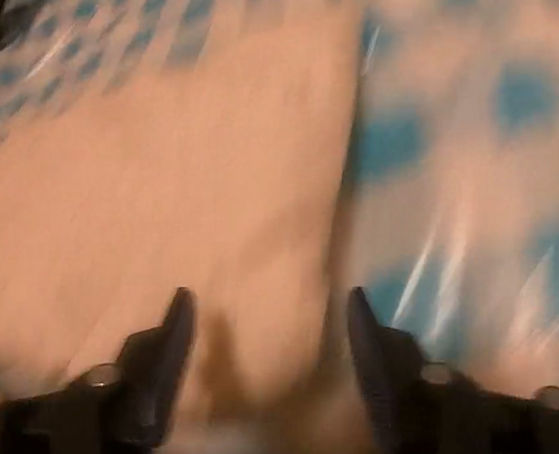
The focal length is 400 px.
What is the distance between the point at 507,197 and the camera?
0.215 m

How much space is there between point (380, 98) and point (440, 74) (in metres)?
0.051

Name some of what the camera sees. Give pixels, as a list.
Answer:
- jacket (151, 188)

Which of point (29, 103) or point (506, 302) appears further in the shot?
point (29, 103)

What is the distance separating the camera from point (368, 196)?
0.857 feet

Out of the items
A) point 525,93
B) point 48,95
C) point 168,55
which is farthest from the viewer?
point 48,95

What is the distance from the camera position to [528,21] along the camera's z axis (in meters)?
0.243

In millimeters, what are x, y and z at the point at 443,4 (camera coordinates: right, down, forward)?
(146, -192, 296)

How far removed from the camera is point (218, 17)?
1.543ft

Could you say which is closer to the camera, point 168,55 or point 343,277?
point 343,277

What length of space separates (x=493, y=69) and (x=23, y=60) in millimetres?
923

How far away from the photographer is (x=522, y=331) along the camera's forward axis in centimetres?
18.6

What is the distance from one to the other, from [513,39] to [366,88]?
12.7 centimetres

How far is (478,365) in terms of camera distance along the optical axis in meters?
0.191

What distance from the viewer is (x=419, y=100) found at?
0.271 m

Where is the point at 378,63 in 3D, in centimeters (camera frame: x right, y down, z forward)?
(8.1, -13.1, 30.2)

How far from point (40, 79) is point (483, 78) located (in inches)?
31.43

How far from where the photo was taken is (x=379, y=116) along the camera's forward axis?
0.282 metres
